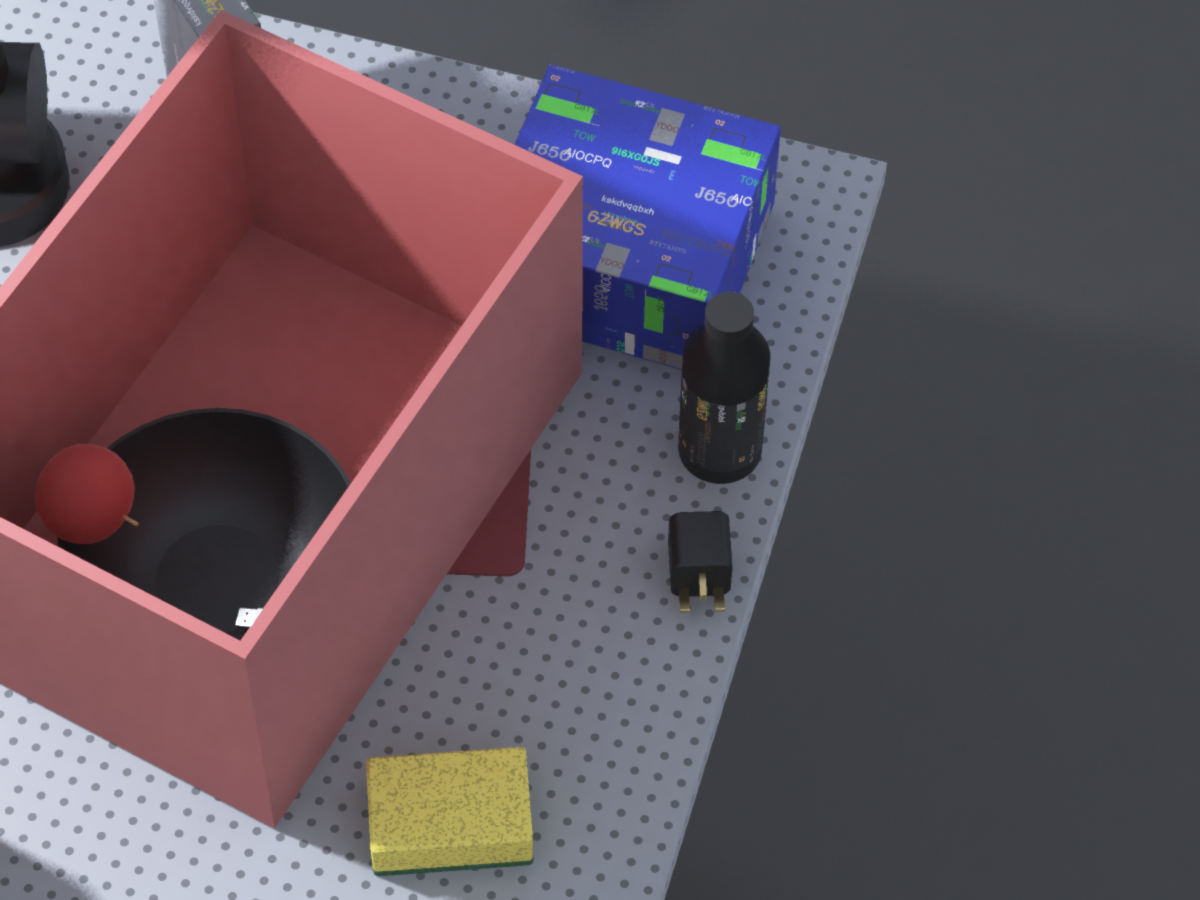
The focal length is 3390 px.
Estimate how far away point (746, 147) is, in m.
2.23
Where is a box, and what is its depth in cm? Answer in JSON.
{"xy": [655, 204], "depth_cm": 220.4}
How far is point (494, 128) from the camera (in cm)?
234.9
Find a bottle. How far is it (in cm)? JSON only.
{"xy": [724, 392], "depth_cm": 210.6}
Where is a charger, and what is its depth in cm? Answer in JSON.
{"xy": [700, 557], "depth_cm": 212.3}
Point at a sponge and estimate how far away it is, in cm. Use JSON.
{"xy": [449, 811], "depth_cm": 203.5}
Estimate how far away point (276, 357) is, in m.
2.24
